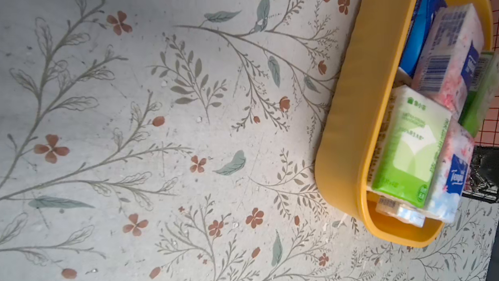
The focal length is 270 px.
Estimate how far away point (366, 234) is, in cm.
31.9
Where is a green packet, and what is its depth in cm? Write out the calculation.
Location: (415, 121)
Endpoints: (392, 196), (424, 96)
Size in the image = √((424 - 392)² + (196 - 96)²) = 105 px
Physical size ≈ 6.9 cm
Distance = focal length · physical size / size in the image = 270 · 6.9 / 105 = 17.7 cm
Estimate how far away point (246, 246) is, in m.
0.226
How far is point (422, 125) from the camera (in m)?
0.190
